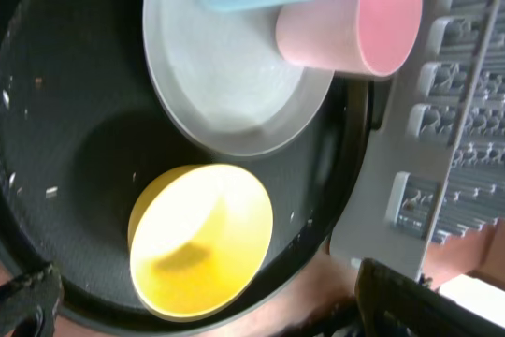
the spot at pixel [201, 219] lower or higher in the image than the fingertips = Higher
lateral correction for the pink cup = Right
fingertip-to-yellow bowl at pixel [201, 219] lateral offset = Left by 0.8 centimetres
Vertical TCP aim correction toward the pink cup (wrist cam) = Up
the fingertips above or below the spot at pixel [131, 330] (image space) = Above
